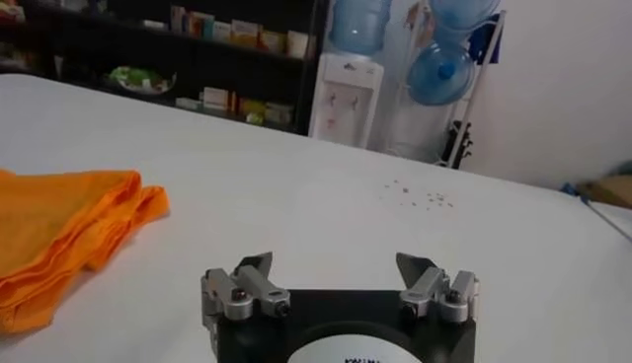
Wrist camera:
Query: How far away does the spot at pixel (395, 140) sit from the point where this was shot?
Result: 196.5 cm
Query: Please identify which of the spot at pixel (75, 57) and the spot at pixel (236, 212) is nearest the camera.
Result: the spot at pixel (236, 212)
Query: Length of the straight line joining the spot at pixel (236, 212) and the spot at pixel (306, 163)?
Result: 19.4 cm
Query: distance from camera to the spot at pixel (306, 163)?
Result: 54.4 cm
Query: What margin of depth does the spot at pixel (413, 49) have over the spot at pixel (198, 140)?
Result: 89.6 cm
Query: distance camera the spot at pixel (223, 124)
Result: 64.4 cm
